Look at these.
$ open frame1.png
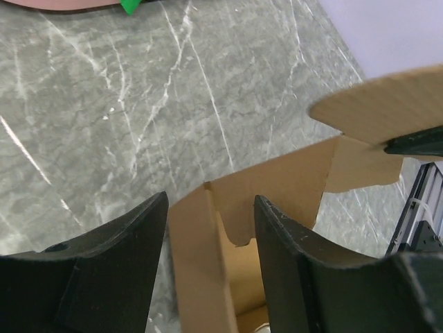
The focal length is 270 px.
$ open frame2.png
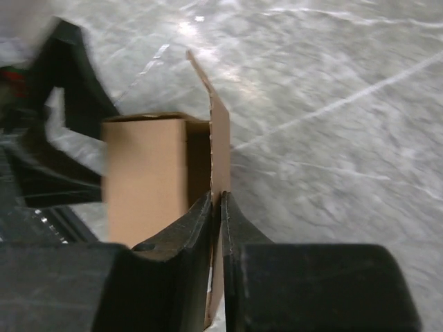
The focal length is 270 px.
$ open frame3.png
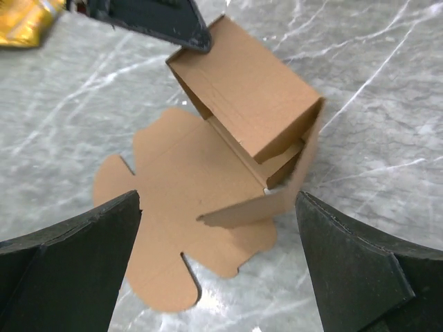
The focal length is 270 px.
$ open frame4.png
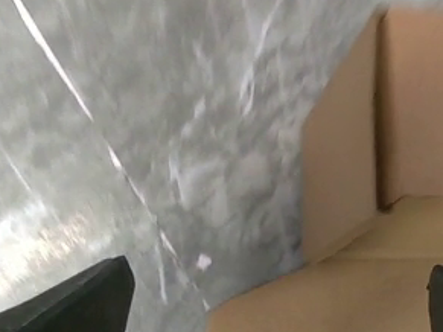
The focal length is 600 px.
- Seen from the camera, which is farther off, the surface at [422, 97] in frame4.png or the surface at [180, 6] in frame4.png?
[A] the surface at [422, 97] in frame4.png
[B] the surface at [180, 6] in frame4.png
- [B] the surface at [180, 6] in frame4.png
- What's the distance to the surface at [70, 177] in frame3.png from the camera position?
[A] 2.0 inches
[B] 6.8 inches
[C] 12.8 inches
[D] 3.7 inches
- [C] 12.8 inches
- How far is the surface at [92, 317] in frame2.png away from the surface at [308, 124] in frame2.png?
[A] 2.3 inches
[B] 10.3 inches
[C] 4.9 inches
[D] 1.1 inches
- [B] 10.3 inches
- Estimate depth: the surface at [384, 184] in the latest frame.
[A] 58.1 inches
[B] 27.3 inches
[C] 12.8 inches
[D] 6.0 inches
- [D] 6.0 inches
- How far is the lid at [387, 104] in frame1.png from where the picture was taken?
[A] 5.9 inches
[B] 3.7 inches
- [B] 3.7 inches
